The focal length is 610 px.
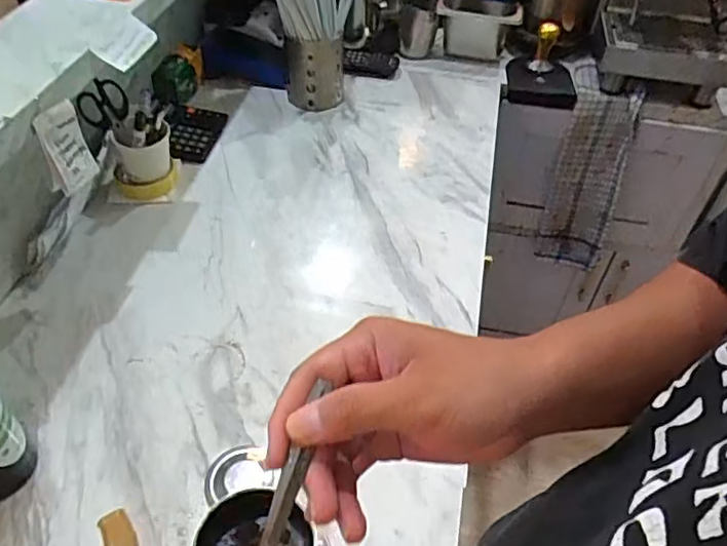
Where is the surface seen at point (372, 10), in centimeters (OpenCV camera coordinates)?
(1.8, -53.4, 124.4)

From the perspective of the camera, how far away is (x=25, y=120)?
597mm

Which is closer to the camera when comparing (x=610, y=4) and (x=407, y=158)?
(x=407, y=158)

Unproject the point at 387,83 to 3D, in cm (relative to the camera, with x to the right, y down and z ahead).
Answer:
(4.5, -35.5, 114.7)

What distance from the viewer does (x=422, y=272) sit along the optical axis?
2.660 feet

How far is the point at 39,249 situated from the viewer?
0.733 meters

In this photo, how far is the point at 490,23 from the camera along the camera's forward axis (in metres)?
1.179

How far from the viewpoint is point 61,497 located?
58.0 cm

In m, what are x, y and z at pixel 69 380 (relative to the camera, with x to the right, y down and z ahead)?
(-0.325, 0.119, 0.676)

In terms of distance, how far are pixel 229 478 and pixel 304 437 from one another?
0.360m

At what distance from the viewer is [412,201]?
910 mm

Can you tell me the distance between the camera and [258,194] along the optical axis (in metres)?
0.927

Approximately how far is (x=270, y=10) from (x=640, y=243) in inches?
35.90

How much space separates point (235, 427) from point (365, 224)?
357 millimetres

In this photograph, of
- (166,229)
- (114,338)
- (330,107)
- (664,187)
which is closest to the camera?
(114,338)

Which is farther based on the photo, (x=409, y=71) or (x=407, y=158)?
(x=409, y=71)

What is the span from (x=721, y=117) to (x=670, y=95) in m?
0.107

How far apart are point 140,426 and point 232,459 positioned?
0.107 meters

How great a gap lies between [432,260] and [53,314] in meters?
0.479

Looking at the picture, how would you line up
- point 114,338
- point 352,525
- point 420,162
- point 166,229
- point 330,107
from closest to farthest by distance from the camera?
point 352,525
point 114,338
point 166,229
point 420,162
point 330,107

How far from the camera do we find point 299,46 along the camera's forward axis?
3.361 feet

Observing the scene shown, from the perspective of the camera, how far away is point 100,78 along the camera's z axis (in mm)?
823

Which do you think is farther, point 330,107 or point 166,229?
point 330,107
